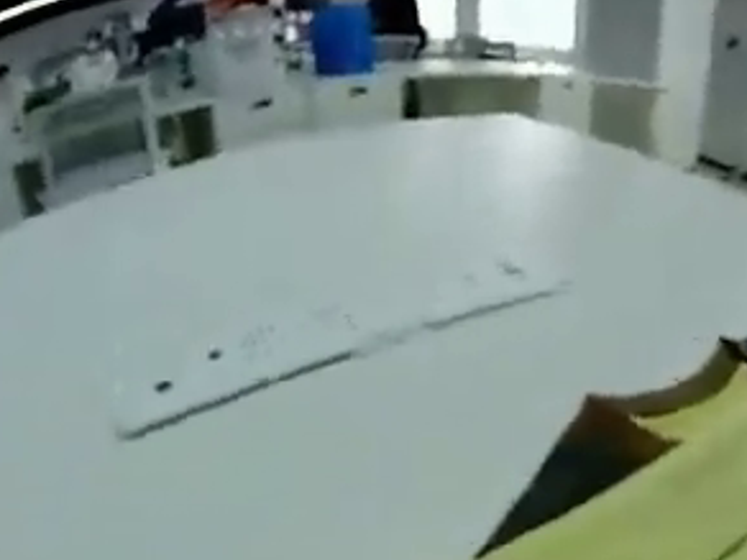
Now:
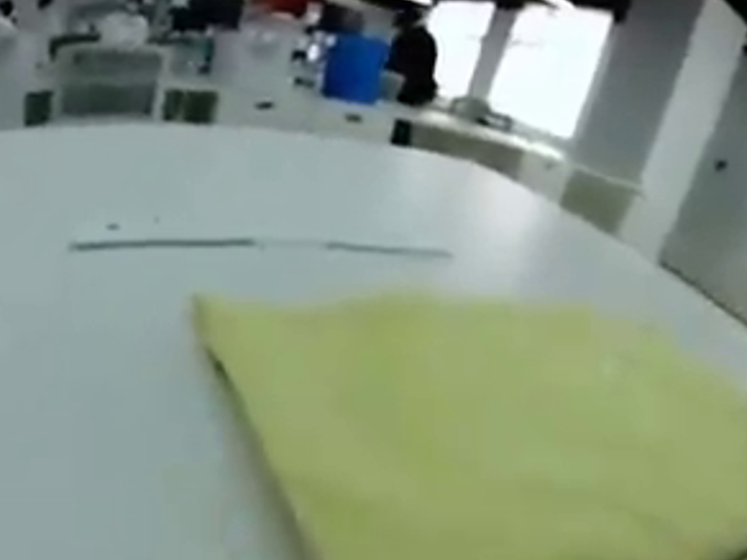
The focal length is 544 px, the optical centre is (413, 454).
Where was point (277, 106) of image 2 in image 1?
[275, 101]
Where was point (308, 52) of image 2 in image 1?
[285, 35]
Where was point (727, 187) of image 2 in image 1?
[746, 64]
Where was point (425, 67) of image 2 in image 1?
[409, 17]
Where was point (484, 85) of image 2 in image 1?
[472, 19]
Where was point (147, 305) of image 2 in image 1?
[259, 531]
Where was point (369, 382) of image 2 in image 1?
out of view
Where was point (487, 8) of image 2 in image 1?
out of view
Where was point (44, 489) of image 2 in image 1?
out of view
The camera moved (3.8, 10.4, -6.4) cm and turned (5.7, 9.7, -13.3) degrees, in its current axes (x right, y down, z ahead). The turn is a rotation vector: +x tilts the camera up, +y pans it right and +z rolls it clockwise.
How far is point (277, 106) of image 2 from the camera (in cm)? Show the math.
Same point in image 1: (275, 101)
Lens distortion: too large to triangulate
Depth by eye ~ 180.8 cm
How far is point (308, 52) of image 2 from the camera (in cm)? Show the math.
Same point in image 1: (285, 35)
Lens distortion: too large to triangulate
Depth by eye ~ 417.7 cm
